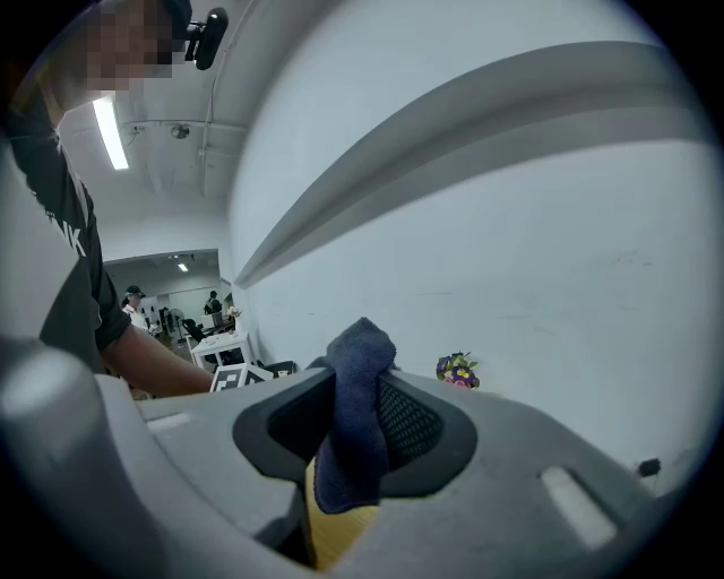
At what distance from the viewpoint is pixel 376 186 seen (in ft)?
1.72

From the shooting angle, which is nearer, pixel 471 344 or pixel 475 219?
pixel 475 219

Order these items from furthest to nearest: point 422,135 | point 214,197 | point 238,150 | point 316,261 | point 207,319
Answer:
point 207,319 → point 214,197 → point 238,150 → point 316,261 → point 422,135

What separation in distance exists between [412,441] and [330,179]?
2.078 ft

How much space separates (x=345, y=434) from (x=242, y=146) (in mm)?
2465

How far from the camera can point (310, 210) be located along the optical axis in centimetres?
70.8

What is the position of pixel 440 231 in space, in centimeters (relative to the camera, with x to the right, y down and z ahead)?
(21.1, -14.5, 41.6)

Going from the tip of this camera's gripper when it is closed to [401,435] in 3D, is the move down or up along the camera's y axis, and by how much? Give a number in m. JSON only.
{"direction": "down", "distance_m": 0.026}

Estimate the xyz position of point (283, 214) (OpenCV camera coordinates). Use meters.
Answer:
(-0.349, -0.324, 0.699)

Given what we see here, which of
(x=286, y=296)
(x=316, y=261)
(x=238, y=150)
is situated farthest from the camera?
(x=238, y=150)

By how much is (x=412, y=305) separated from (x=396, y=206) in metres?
0.31

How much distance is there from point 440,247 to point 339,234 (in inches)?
16.21

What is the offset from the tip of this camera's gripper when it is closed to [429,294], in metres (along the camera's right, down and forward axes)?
(0.203, -0.028, 0.363)

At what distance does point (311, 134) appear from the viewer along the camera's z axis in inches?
19.18

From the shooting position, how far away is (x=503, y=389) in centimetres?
34.0

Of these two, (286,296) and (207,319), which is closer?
(286,296)

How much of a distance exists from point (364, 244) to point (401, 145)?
1.112 ft

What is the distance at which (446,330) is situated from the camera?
44.8cm

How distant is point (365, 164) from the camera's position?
0.46 metres

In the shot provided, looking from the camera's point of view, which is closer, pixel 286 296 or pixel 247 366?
pixel 247 366

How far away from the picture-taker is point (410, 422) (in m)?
0.07

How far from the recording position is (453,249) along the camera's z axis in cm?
40.3

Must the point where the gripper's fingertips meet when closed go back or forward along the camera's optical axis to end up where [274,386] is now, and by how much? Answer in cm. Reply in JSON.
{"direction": "back", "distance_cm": 3.4}

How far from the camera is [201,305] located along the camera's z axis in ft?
12.66

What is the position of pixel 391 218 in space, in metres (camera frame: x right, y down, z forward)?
(0.098, -0.211, 0.509)

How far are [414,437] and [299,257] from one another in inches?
39.61

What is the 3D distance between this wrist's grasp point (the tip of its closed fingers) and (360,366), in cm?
1.5
